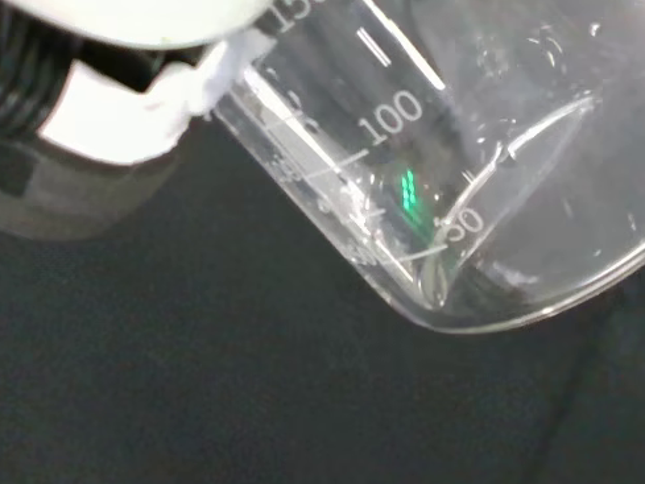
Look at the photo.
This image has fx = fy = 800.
### What's the 3D distance the surface at (x=577, y=327) to the surface at (x=186, y=350), in metres? No need to be exact.
roughly 0.14 meters

### Estimate the distance between the camera and the surface at (x=186, y=350). Measure in metres. No need to be exact.
roughly 0.25 meters

### Depth to the surface at (x=553, y=459), please. Measure in metres. No need to be exact.
roughly 0.28 meters

### the depth at the surface at (x=379, y=380), in metres? No need to be exact.
roughly 0.27 meters

### Estimate the distance that separates the surface at (x=256, y=168) and the surface at (x=430, y=455). Measure in metres. No need to be exact.
roughly 0.11 meters

